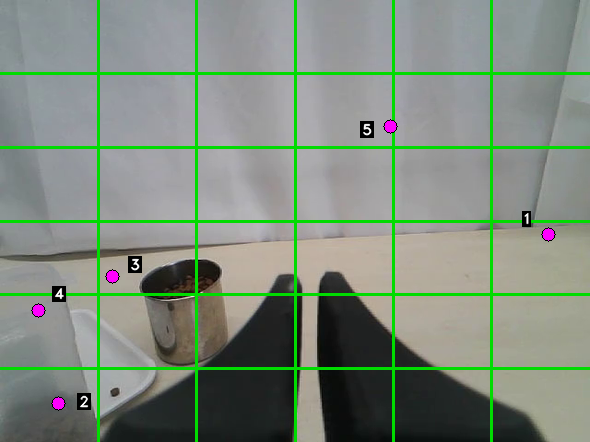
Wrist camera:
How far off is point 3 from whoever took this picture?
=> roughly 66.6 cm
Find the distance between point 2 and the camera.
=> roughly 29.7 cm
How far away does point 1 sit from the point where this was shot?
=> roughly 72.1 cm
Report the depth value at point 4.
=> roughly 27.8 cm
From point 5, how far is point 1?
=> roughly 30.6 cm
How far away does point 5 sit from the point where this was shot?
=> roughly 68.6 cm
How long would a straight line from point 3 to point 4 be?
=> roughly 40.6 cm
